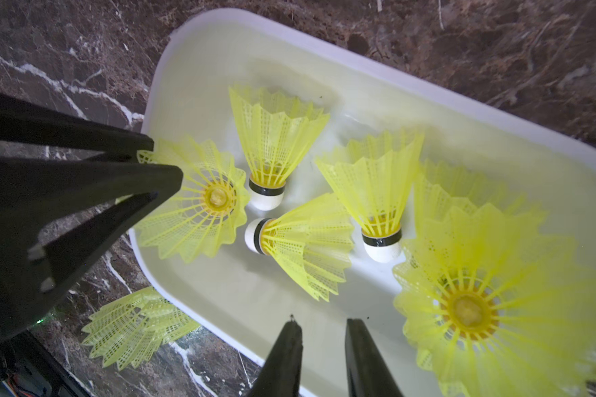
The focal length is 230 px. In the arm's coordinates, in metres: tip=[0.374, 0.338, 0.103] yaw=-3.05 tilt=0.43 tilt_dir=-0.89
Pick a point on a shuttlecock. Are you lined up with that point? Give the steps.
Shuttlecock: at (278, 123)
Spot straight below the gripper: (349, 267)
Gap right in the picture ≈ -0.041 m
Gap up in the picture ≈ 0.089 m
Picture right, in the arm's axes = (cos(yaw), sin(yaw)) = (cos(-3.05), sin(-3.05)) = (-0.996, -0.091)
Picture up, in the arm's axes = (-sin(yaw), cos(yaw)) = (0.091, -0.996)
Move = gap right * picture right + gap up * picture up = -0.041 * (-0.996, -0.091) + 0.089 * (0.091, -0.996) = (0.049, -0.085) m
New position = tip + move = (0.374, 0.338) + (0.049, -0.085) = (0.423, 0.253) m
Length of the move = sqrt(0.049^2 + (-0.085)^2) = 0.098 m
Lined up (within 0.02 m)? 0.098 >= 0.02, so no
